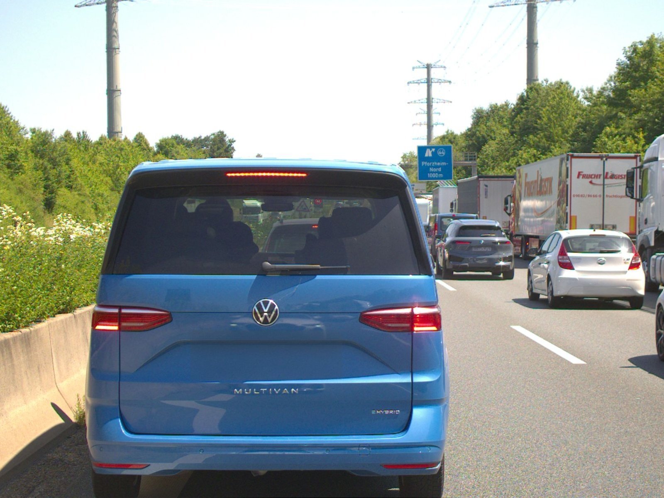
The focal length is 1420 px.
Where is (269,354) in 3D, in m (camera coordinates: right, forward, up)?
(-0.31, 7.02, -0.52)

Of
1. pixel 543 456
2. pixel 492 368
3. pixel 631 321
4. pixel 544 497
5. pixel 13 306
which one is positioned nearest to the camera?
pixel 544 497

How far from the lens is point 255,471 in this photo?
6879 millimetres

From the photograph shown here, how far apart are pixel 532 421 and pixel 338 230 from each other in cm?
495

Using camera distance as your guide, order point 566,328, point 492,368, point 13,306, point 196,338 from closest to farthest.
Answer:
1. point 196,338
2. point 13,306
3. point 492,368
4. point 566,328

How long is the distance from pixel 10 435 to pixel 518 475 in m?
3.13

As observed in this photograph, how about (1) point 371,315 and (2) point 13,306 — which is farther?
(2) point 13,306

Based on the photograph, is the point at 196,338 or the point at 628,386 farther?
the point at 628,386

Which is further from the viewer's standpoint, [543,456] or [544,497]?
[543,456]

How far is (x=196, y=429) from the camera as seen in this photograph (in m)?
6.95

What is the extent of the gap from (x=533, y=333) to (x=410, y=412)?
45.9ft

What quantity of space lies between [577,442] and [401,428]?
3.61m

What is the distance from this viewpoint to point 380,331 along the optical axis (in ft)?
22.9

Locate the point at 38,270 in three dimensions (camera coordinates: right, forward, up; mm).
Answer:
(-2092, 10140, -154)

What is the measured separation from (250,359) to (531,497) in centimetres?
212

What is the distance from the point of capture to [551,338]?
65.0 ft

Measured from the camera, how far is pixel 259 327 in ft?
22.8

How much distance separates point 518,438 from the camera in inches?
409

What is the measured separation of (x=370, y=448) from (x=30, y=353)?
11.2 ft

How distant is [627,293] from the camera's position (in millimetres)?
25892

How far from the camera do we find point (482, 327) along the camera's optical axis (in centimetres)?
2153

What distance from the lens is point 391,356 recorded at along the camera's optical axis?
6.98 metres

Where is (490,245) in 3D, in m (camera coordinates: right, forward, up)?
(4.38, 39.34, 0.10)
